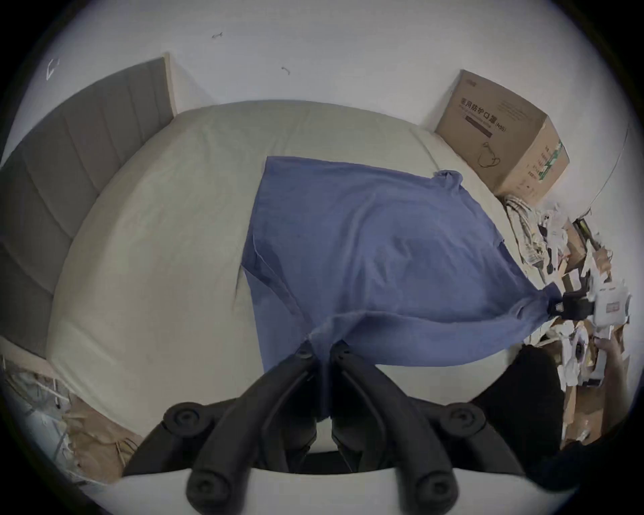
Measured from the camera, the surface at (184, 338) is 7 inches away.
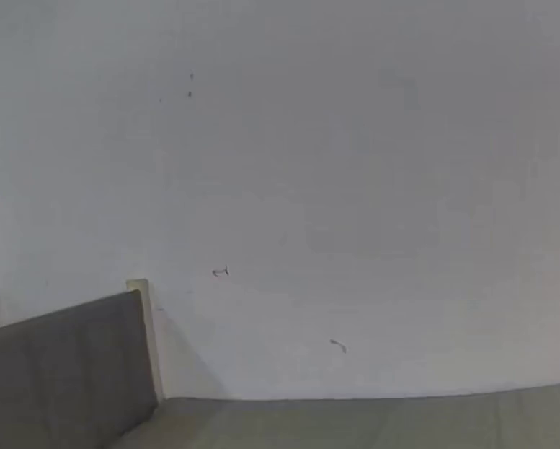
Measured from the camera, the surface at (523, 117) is 38 inches away.
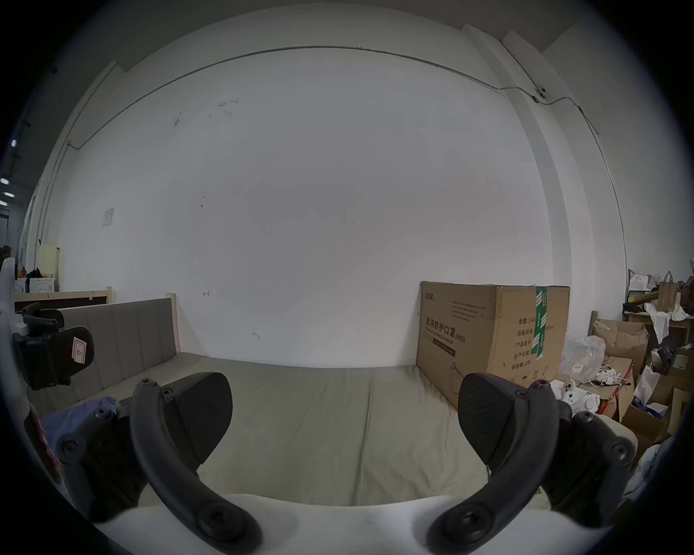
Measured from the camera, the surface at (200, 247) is 41 inches away.
